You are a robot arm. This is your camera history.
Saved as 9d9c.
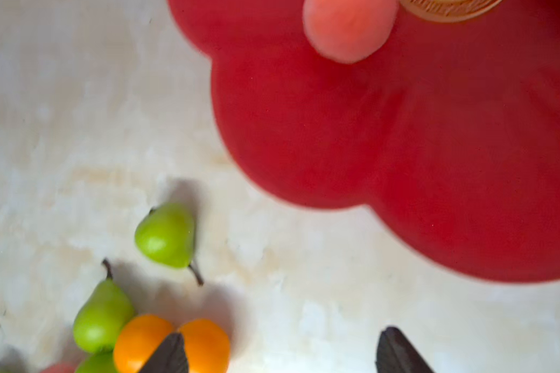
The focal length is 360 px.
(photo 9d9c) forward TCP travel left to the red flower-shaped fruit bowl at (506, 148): 6.4 centimetres
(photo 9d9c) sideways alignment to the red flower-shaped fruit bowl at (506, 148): 9.0 centimetres right
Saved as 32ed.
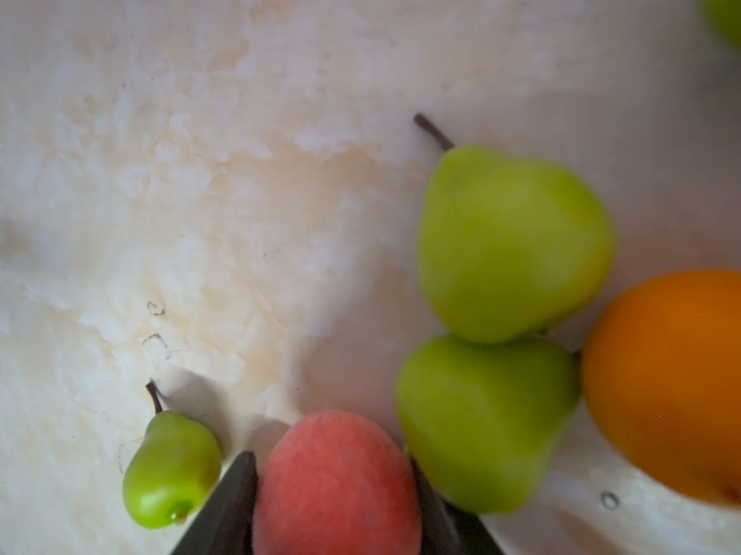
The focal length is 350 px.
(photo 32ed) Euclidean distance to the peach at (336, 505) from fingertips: 2.1 centimetres
